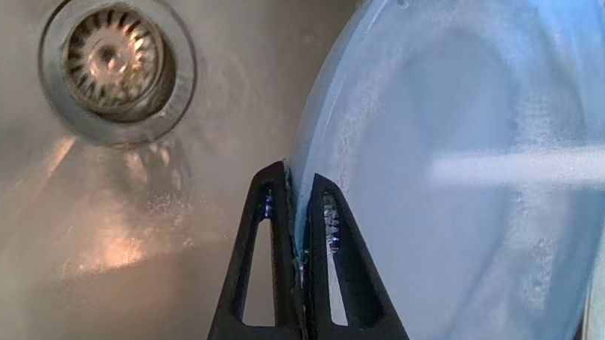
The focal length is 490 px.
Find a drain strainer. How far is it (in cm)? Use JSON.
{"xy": [118, 59], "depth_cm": 35.1}
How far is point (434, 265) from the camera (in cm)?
20.0
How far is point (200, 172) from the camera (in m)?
0.40
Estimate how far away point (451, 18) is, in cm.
18.0
